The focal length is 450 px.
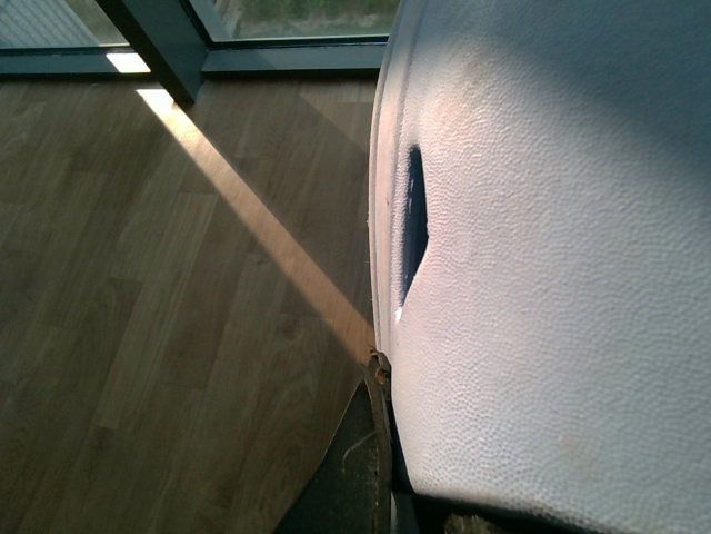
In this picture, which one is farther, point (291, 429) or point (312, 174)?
point (312, 174)

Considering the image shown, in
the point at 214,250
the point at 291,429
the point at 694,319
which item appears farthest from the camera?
the point at 214,250

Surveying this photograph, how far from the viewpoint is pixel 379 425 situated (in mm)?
71

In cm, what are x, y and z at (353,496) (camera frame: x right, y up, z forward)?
(0.0, -3.1, 6.0)

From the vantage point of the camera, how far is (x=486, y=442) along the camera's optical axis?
0.061 meters

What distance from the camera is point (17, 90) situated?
1100 mm

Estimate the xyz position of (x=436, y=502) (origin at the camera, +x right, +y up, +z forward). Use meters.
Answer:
(0.012, -0.034, 0.065)

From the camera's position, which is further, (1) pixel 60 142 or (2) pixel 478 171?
(1) pixel 60 142

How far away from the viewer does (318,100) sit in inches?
35.48

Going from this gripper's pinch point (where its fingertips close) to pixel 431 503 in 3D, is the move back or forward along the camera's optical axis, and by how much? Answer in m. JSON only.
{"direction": "back", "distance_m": 0.037}

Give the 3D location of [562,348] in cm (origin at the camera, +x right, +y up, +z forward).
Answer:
(2.7, -1.0, 5.8)

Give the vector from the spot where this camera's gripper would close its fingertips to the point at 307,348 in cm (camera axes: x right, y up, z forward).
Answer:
(-8.2, -9.4, 57.7)

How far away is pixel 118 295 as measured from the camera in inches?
31.36

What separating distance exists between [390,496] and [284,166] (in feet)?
2.729

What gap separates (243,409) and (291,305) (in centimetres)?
17.4

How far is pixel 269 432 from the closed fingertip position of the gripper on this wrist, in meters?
0.591

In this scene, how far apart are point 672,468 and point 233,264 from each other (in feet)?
2.514

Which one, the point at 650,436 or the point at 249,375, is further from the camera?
the point at 249,375

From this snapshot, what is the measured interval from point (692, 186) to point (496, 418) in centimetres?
3.9

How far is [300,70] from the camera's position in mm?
927

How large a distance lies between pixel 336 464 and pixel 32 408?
0.885 meters

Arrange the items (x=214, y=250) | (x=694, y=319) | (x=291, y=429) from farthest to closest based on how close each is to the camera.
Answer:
(x=214, y=250) > (x=291, y=429) > (x=694, y=319)

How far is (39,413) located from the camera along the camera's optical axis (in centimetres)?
73.1

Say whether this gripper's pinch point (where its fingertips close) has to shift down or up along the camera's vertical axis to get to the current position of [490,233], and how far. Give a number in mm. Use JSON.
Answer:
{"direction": "up", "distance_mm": 27}

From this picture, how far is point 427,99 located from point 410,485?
2.54 inches

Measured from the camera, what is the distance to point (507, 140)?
2.51 inches

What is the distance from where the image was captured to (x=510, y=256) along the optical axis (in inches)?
2.42
